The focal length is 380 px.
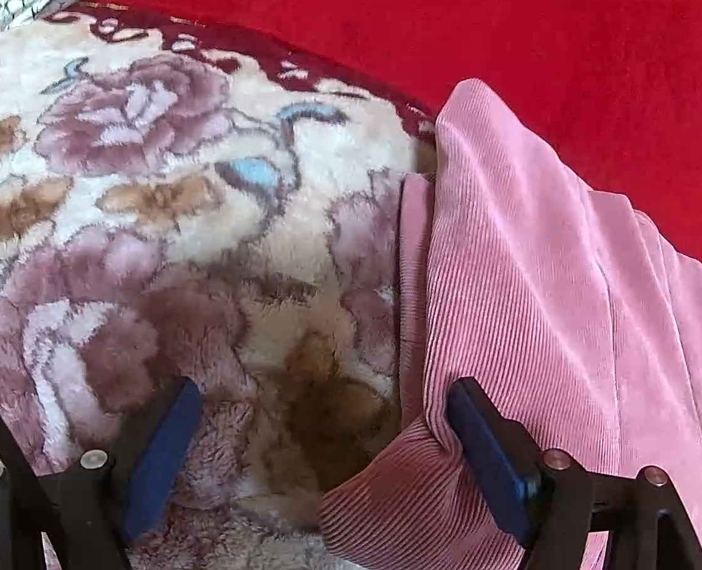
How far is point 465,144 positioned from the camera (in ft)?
0.60

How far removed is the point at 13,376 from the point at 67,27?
35.7 cm

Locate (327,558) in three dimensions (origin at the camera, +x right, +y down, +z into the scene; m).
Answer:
(-0.006, 0.099, 0.112)

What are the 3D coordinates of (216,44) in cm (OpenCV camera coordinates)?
(-11.3, -20.9, 26.8)

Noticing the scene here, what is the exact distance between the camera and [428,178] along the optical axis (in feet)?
0.66

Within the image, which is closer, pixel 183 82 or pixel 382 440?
pixel 382 440

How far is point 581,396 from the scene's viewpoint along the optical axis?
117mm

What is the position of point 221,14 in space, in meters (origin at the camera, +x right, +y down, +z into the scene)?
(-0.125, -0.277, 0.300)

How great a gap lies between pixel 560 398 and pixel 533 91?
310 mm

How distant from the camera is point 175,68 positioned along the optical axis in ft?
0.76

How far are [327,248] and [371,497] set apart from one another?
108 millimetres

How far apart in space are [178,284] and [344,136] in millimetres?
132

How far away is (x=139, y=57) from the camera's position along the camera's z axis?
0.23 m

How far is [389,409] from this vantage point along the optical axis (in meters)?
0.15

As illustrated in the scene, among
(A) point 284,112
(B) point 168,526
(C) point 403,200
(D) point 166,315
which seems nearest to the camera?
(B) point 168,526

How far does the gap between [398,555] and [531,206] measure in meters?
0.17

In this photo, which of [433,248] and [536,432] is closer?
[536,432]

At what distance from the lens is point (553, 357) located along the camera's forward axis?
12.4 centimetres

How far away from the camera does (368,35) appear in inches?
11.97

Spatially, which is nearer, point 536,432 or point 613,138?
point 536,432

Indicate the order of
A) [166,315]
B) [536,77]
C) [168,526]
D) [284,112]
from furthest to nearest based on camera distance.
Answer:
[536,77]
[284,112]
[166,315]
[168,526]

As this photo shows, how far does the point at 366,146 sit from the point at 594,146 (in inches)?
10.34

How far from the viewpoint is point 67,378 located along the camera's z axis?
4.35 inches
